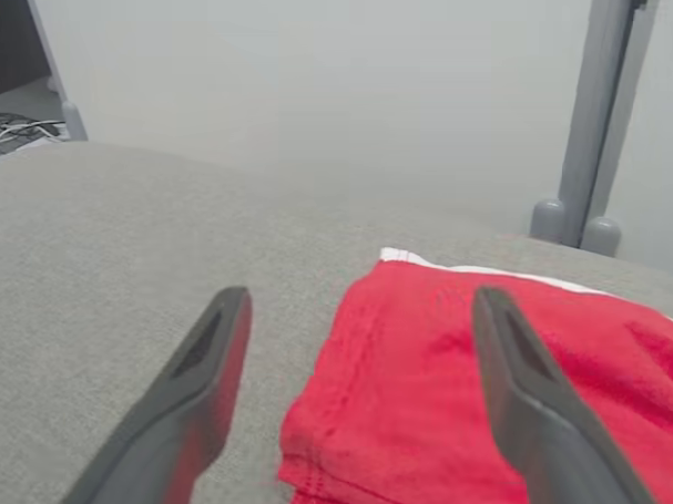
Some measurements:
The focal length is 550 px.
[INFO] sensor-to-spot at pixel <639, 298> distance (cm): 32
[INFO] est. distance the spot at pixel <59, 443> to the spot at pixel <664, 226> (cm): 62
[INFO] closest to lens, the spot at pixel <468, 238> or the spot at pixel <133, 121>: spot at pixel <468, 238>
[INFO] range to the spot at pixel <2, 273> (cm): 37
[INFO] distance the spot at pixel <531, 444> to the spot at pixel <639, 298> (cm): 28
